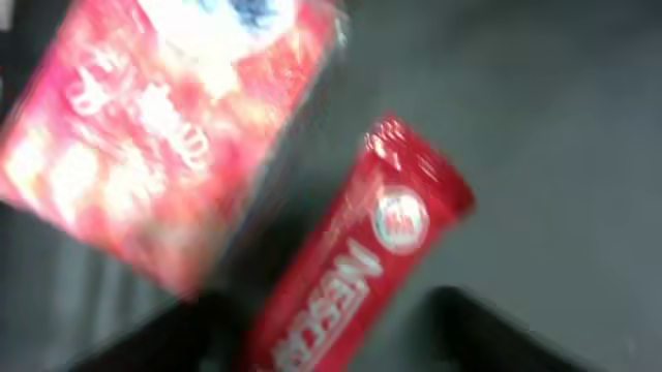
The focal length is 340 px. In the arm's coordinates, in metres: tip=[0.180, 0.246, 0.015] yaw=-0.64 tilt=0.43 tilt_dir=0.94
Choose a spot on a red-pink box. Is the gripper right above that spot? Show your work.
Red-pink box: at (166, 123)
Where the gripper would land: (328, 305)
Gap right in the picture ≈ -0.034 m
Gap up in the picture ≈ 0.048 m
Picture right, in the arm's axes = (cos(yaw), sin(yaw)) = (cos(-0.64), sin(-0.64)) = (0.802, -0.597)
Picture up, in the arm's axes = (-sin(yaw), cos(yaw)) = (0.597, 0.802)
Move = gap right × picture right + gap up × picture up = -0.034 × (0.802, -0.597) + 0.048 × (0.597, 0.802) = (0.001, 0.059) m
New position = tip + move = (0.180, 0.246) + (0.001, 0.059) = (0.181, 0.305) m
Distance to move = √(0.001² + 0.059²) = 0.059 m
Lined up (within 0.02 m)? 0.059 ≥ 0.02, so no
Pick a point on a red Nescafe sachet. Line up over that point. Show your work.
Red Nescafe sachet: at (356, 270)
Where the gripper would land: (328, 305)
Gap right in the picture ≈ 0.007 m
Gap up in the picture ≈ 0.015 m
Picture right, in the arm's axes = (cos(yaw), sin(yaw)) = (cos(-0.64), sin(-0.64)) = (0.802, -0.597)
Picture up, in the arm's axes = (-sin(yaw), cos(yaw)) = (0.597, 0.802)
Move = gap right × picture right + gap up × picture up = 0.007 × (0.802, -0.597) + 0.015 × (0.597, 0.802) = (0.015, 0.008) m
New position = tip + move = (0.180, 0.246) + (0.015, 0.008) = (0.195, 0.254) m
Distance to move = √(0.015² + 0.008²) = 0.017 m
Lined up before the move (within 0.02 m)? 0.017 < 0.02, so yes
